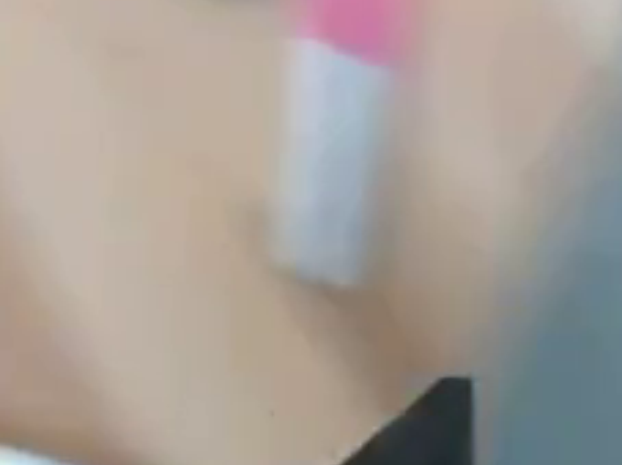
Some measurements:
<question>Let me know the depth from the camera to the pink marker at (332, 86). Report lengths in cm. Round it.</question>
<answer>Close to 21 cm.</answer>
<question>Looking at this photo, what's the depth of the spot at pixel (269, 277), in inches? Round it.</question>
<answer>That's 8 in.</answer>
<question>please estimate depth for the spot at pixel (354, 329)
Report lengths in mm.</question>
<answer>204 mm from the camera.</answer>
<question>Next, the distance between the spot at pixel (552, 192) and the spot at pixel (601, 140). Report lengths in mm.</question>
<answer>Around 16 mm, point to point.</answer>
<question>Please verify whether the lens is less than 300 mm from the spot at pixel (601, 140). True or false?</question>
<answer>True</answer>
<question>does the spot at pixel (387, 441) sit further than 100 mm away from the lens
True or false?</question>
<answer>False</answer>
